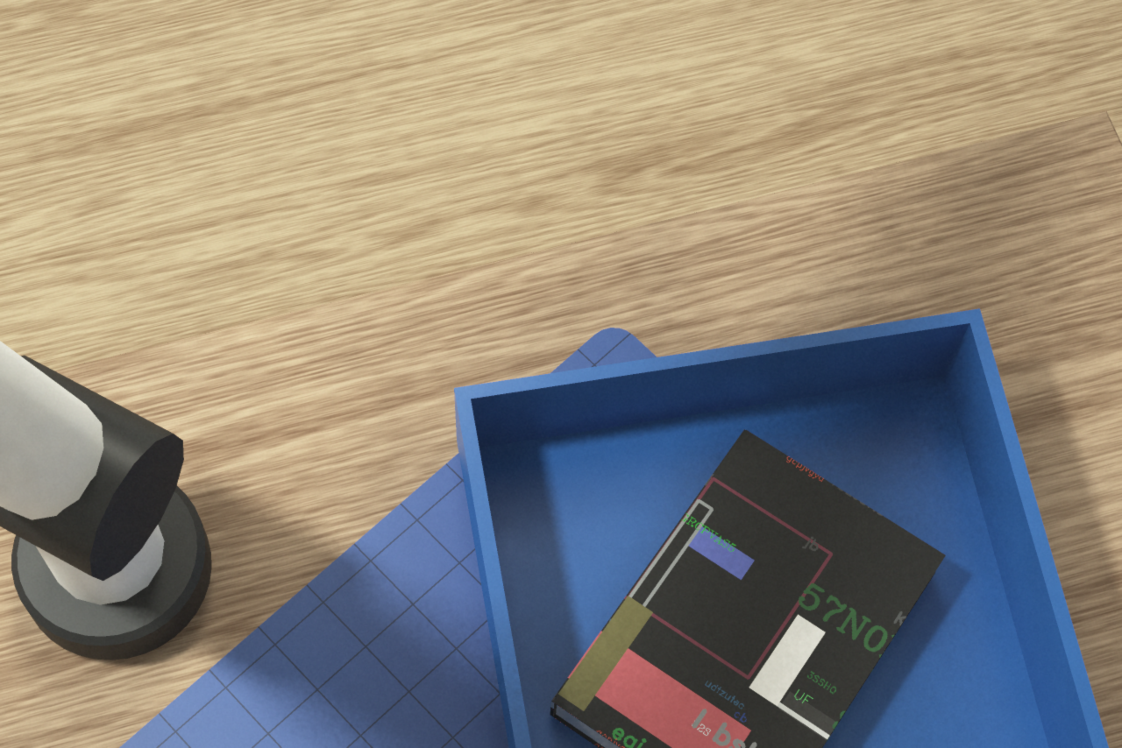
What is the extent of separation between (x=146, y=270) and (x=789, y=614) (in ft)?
3.848

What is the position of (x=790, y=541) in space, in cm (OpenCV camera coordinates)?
(12.8, 9.3, 112.6)

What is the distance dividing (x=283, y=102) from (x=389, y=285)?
0.835 feet

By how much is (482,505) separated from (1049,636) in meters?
0.311

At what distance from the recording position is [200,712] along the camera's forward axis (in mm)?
1109

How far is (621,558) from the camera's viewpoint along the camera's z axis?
1150mm

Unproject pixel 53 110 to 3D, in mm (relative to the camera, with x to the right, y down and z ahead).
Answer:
(-550, -285, 2189)

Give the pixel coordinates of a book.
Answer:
[749,616]

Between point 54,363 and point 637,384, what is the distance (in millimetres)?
1086

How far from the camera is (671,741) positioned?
3.533 feet

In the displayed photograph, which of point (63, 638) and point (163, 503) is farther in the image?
point (63, 638)

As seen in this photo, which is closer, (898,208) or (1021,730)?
(1021,730)

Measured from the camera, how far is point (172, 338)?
2080mm

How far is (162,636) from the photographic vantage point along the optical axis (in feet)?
3.645

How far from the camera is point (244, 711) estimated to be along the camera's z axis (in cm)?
111.0

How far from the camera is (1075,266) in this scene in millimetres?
1241

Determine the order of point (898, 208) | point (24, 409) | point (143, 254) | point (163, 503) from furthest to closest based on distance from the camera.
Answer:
point (143, 254) > point (898, 208) > point (163, 503) > point (24, 409)

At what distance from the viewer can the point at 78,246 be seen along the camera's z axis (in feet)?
6.959
